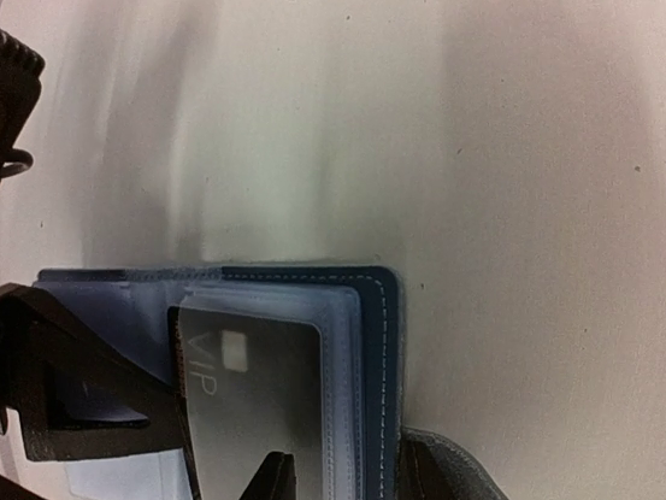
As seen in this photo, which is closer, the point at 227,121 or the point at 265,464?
the point at 265,464

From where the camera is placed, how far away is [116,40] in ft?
0.56

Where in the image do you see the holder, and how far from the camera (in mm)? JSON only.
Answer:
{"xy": [379, 354], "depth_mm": 95}

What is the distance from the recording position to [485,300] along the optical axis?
89 millimetres

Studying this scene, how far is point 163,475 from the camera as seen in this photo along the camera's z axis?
130 millimetres

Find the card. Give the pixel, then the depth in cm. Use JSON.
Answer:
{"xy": [251, 401], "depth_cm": 10.9}

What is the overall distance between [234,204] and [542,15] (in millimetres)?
102

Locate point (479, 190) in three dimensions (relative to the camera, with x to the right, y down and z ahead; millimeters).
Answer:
(33, -13, 89)

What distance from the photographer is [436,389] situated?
9.4 centimetres

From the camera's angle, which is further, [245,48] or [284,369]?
[245,48]

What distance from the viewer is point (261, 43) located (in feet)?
0.40

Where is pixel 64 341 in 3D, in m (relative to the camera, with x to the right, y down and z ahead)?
(-0.089, 0.030, 0.116)

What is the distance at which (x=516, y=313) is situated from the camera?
8.5 cm

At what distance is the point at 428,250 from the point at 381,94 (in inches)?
1.64

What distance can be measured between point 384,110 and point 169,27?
0.365ft

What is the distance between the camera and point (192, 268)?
13.6cm

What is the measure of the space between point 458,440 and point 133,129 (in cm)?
16.6

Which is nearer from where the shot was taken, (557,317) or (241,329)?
(557,317)

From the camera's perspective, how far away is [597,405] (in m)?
0.07
